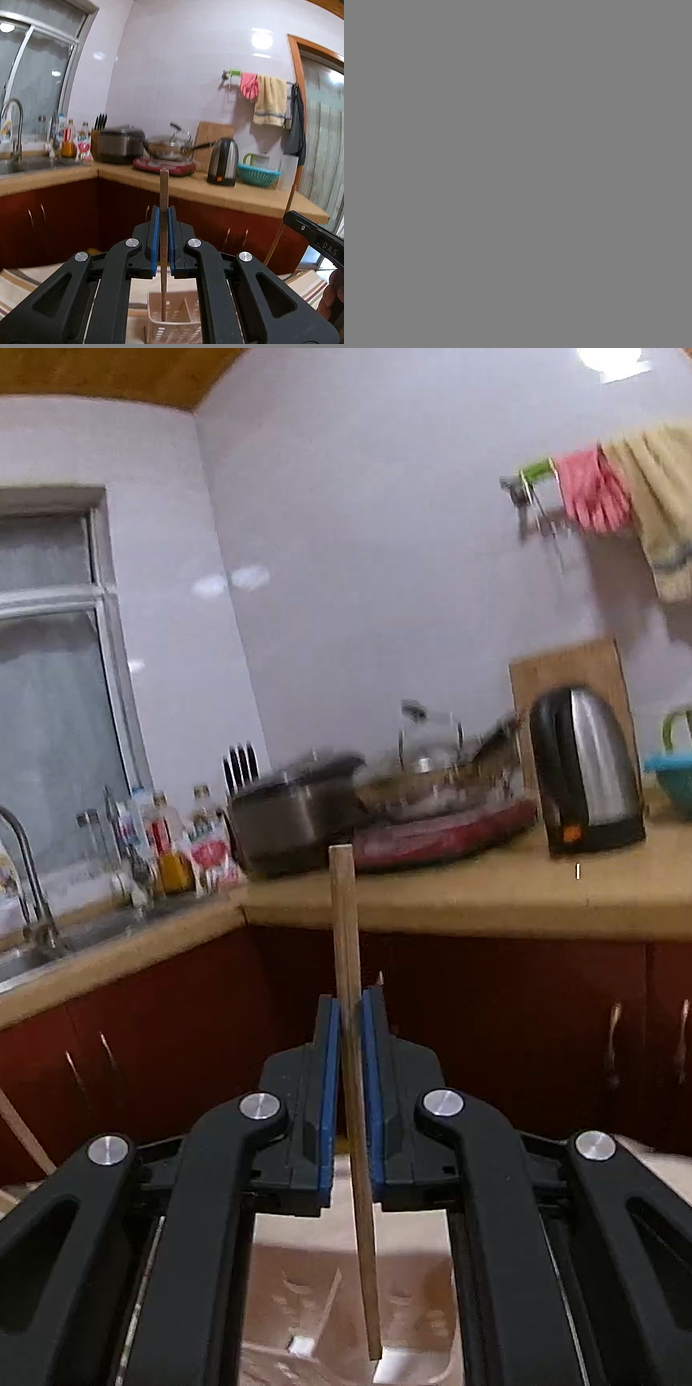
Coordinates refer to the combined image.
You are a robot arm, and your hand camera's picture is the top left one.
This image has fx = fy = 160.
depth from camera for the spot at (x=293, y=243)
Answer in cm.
Approximately 48.5 cm.
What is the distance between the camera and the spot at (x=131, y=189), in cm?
The camera is 73.0 cm from the spot at (x=131, y=189).
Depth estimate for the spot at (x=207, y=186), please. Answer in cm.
It's 70.8 cm away.
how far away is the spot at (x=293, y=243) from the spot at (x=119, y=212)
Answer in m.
Roughly 0.833 m in a straight line.
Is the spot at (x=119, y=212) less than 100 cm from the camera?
yep
